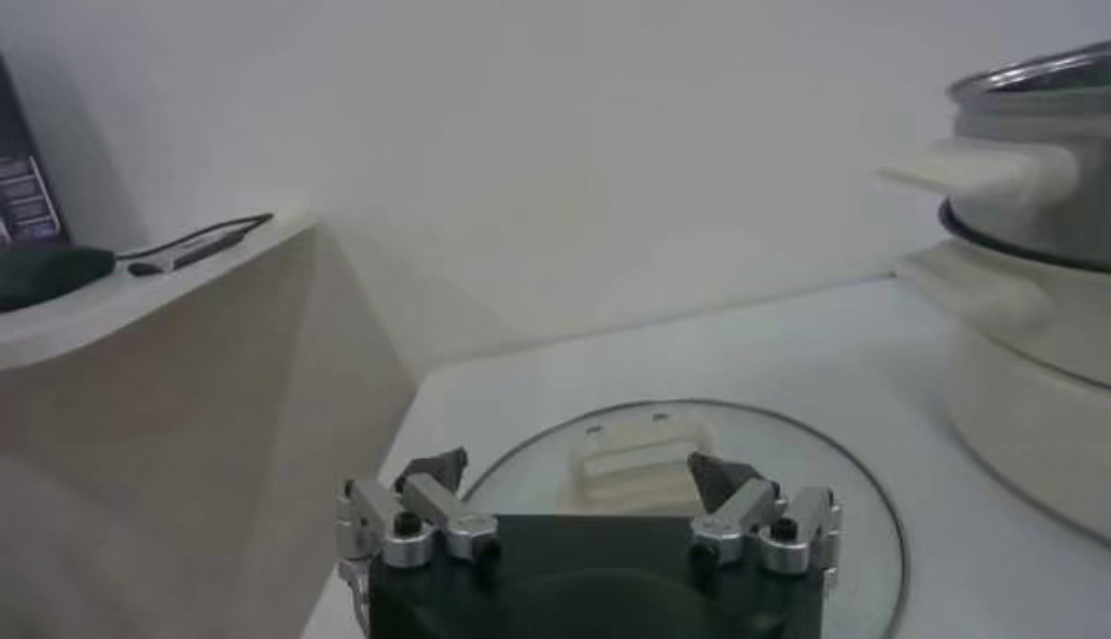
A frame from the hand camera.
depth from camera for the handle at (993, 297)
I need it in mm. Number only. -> 272
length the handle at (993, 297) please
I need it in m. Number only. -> 0.078
